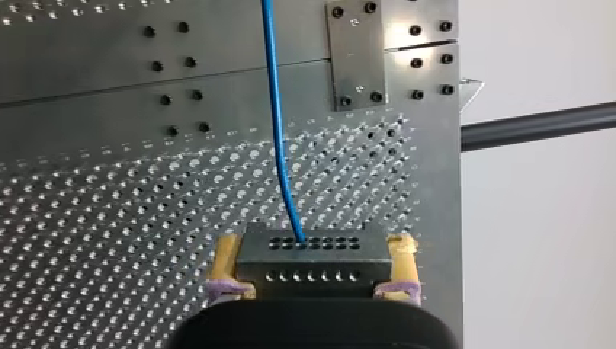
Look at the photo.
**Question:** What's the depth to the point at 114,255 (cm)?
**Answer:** roughly 45.8 centimeters

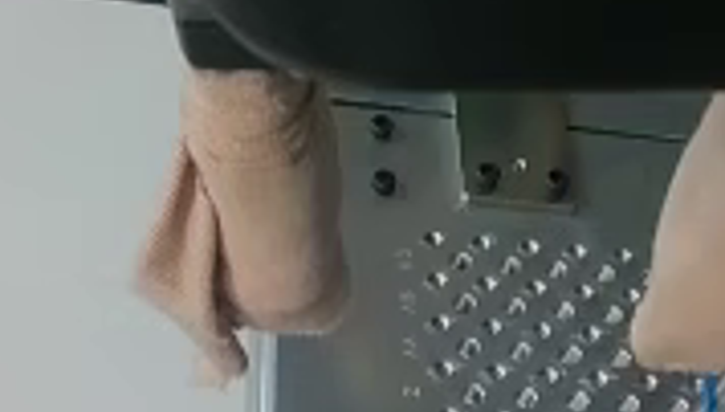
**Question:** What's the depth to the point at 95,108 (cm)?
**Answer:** roughly 50.6 centimeters

